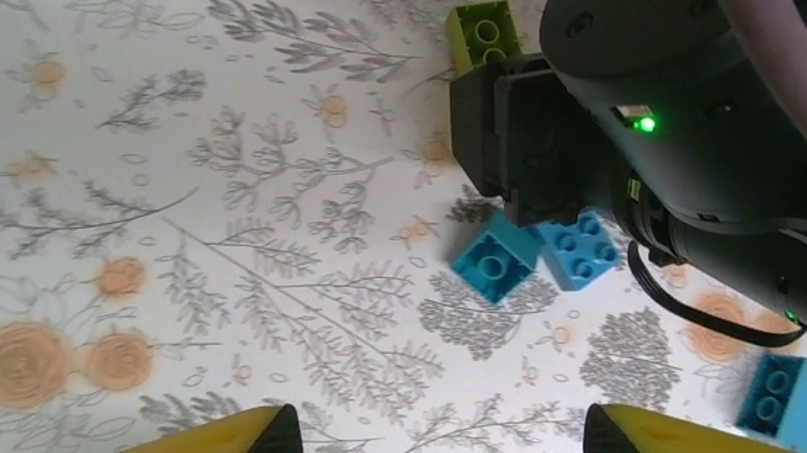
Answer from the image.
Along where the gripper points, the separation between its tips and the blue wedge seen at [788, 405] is 15.6 centimeters.
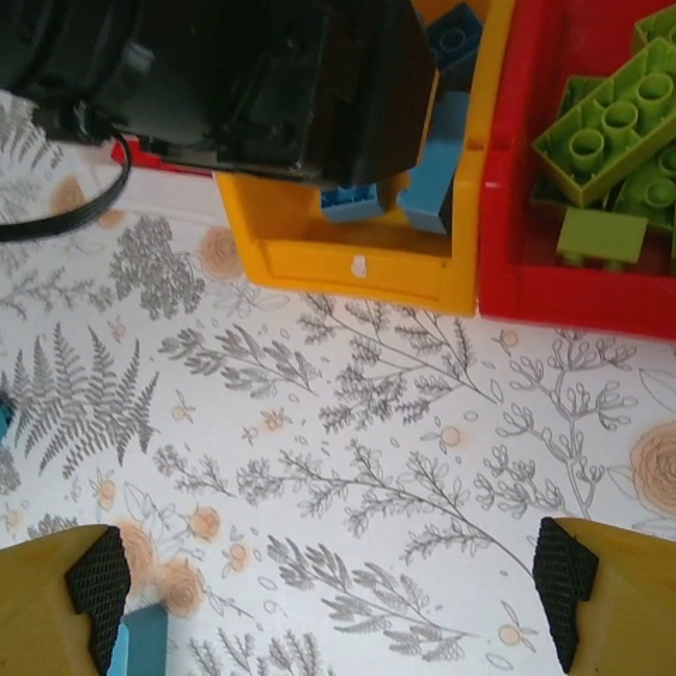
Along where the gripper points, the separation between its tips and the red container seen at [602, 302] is 13.0 centimeters.
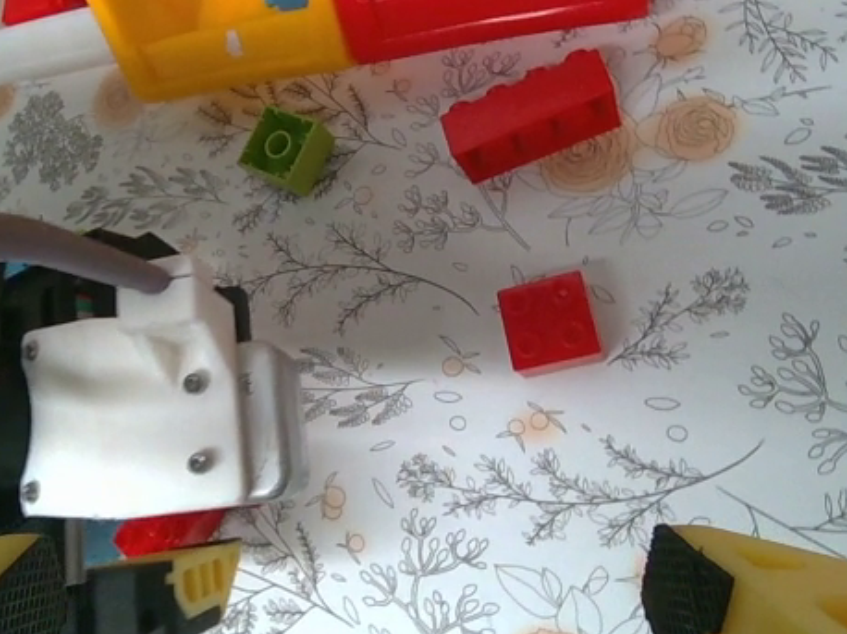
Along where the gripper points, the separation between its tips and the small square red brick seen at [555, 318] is 16.1 centimeters.
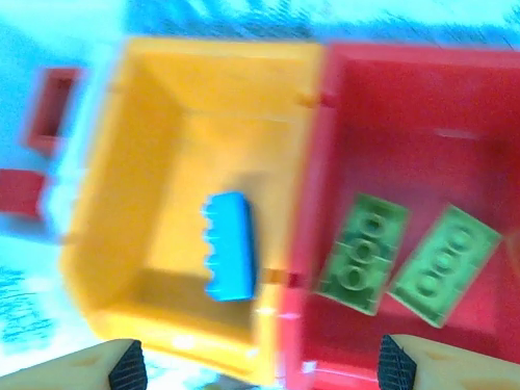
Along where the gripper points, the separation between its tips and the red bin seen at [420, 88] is 15.2 centimeters.
